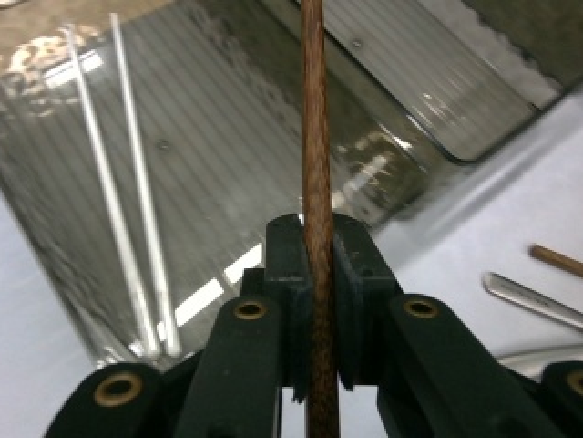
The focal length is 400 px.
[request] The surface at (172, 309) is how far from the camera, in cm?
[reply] About 21.3 cm from the camera.
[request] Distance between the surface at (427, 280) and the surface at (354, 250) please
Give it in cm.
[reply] Close to 16.8 cm.
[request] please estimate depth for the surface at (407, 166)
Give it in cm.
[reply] The camera is 18.3 cm from the surface at (407, 166).
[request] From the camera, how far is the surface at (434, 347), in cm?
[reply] Somewhere near 6.0 cm.
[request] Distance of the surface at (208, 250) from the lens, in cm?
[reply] Roughly 22.9 cm.
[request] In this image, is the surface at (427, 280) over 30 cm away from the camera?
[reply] no
